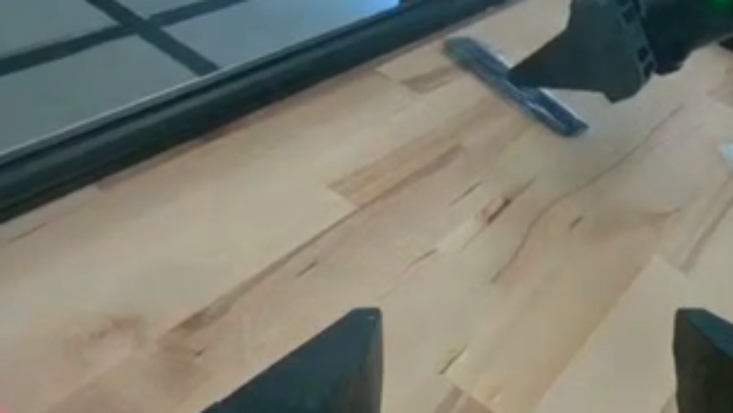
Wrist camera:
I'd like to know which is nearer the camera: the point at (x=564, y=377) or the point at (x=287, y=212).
the point at (x=564, y=377)
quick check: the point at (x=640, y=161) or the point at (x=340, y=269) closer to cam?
the point at (x=340, y=269)
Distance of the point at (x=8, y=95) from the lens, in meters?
about 1.894 metres
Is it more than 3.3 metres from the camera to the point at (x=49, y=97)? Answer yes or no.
no
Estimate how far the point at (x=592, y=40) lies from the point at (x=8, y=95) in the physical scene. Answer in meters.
about 1.817 metres
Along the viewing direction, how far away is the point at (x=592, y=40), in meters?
about 0.358 metres
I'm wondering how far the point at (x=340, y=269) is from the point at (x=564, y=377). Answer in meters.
about 0.113 metres
